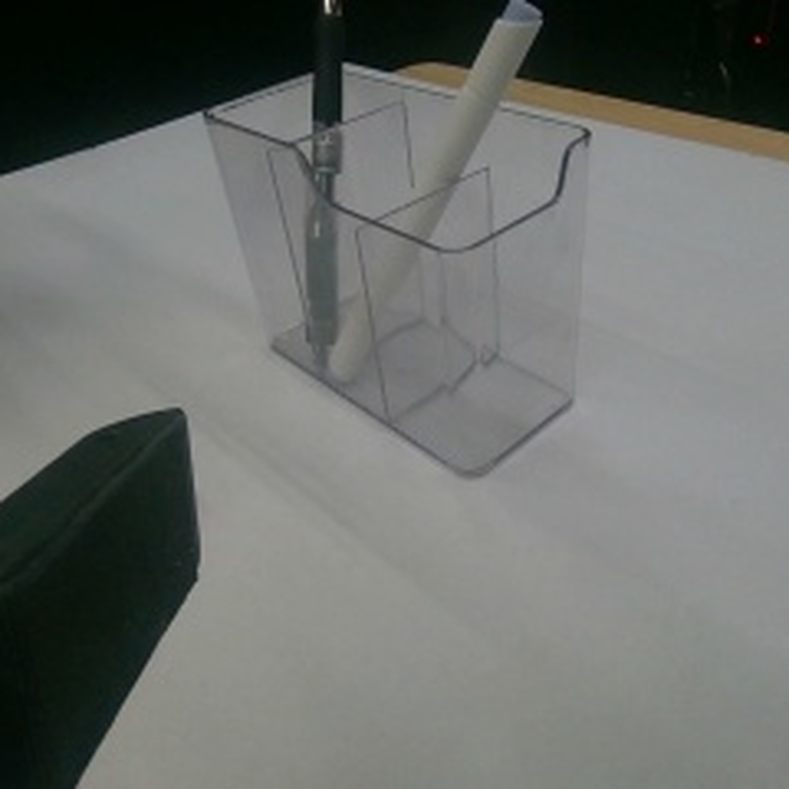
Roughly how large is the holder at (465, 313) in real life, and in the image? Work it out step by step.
Physical span ≈ 12.3 cm
Edges: (379, 419), (400, 85)
Apparent span = √((400 - 379)² + (419 - 85)²) = 335 px
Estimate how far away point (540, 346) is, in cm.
23.5
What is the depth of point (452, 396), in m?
0.22
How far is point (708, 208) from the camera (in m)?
0.38
